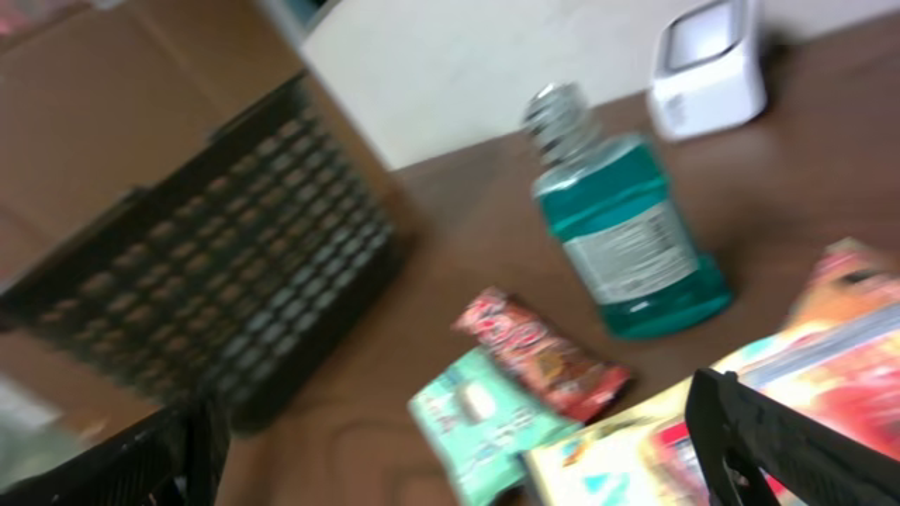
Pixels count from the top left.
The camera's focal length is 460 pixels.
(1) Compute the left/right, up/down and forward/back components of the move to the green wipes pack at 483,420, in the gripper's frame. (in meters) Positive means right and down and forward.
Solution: (+0.023, +0.147, +0.146)
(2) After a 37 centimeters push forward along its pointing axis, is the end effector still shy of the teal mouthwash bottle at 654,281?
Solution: no
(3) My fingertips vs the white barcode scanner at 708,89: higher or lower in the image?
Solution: lower
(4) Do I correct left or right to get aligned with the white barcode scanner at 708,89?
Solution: right
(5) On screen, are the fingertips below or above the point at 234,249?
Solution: below
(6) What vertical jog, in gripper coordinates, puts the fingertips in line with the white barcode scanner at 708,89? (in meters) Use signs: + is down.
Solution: -0.034
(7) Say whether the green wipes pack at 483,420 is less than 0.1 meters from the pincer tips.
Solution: no
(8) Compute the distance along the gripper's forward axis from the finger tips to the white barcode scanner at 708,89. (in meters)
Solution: 0.371
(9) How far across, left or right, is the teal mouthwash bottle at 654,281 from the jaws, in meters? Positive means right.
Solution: +0.124
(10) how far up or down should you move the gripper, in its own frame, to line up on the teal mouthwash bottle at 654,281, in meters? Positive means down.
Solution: +0.059
